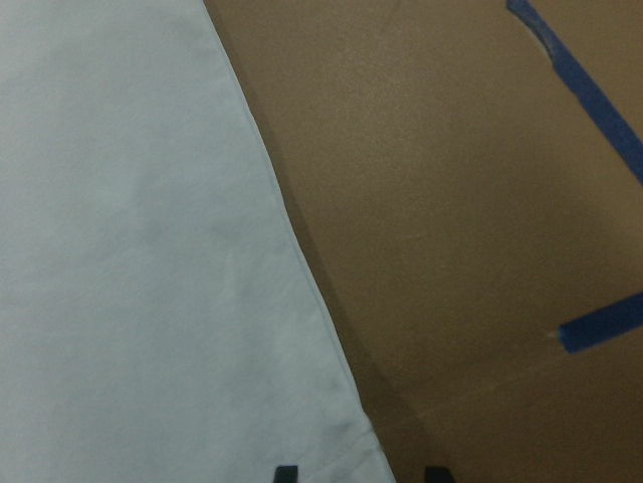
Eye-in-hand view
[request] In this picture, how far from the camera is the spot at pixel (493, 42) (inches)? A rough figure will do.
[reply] 8 in
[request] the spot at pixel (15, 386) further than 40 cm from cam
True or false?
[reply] False
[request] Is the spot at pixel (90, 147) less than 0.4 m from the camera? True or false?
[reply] True
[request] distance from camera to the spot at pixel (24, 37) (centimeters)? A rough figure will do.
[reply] 29 cm
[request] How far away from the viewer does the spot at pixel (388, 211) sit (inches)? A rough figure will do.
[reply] 8 in
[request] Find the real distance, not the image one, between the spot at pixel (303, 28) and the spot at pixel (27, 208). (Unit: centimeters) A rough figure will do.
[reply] 17 cm
